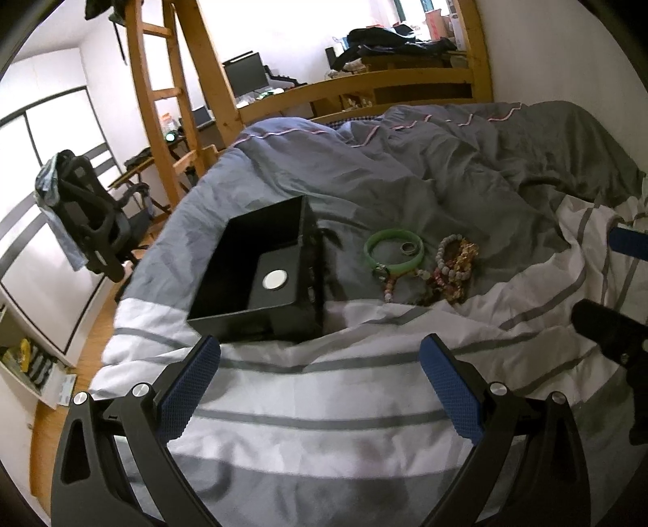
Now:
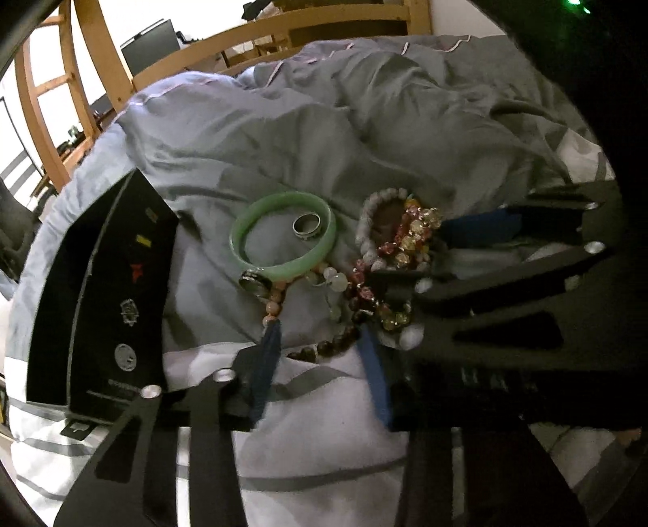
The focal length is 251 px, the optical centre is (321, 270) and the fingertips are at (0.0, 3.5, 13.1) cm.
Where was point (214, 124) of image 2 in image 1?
[344, 176]
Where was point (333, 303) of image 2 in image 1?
[422, 285]
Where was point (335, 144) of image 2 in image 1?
[426, 204]
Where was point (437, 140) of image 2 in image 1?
[482, 206]
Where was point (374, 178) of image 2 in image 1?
[445, 226]
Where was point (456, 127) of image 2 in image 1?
[494, 199]
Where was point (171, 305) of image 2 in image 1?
[334, 277]
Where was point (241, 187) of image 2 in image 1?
[367, 221]
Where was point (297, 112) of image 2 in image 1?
[404, 180]
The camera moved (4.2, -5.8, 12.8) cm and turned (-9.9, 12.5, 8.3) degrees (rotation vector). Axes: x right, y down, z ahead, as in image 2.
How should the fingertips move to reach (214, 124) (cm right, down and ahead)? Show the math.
In image 1: (344, 176)
Lens distortion: too large to triangulate
Depth: about 21.6 cm
Right of the camera: about -11.4 cm
Down from the camera: about -15.5 cm
From the fingertips = (right, down, depth) - fingertips = (-11.4, -15.5, 21.6) - (0.0, 3.5, 13.1) = (-11.4, -19.0, 8.5) cm
Between the fingers? no
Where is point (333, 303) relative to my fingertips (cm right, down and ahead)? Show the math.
In image 1: (422, 285)
Lens distortion: small
With the camera's turn undone = (422, 285) rotated by (9.9, -12.5, -8.3) degrees = (361, 232)
Parallax in y = 232 - 303 = -71 px
Pixels from centre = 232 - 270 = -38 px
Depth = (focal length * move down - pixels from centre * move ahead) / parallax = (251 * (-5.8) - (-38) * 12.8) / (-71) = (-1455.8 - (-486.4)) / (-71) = -969.4 / (-71) = 13.7 cm
Right of the camera = (x - centre x) * depth / focal length = (333 - 321) * 13.7 / 251 = 0.7 cm
Down from the camera = (y - centre y) * depth / focal length = (303 - 270) * 13.7 / 251 = 1.8 cm
From the fingertips = (right, down, depth) - fingertips = (0.7, 1.8, 13.7) - (0.0, 3.5, 13.1) = (0.7, -1.7, 0.6) cm
Between the fingers? maybe
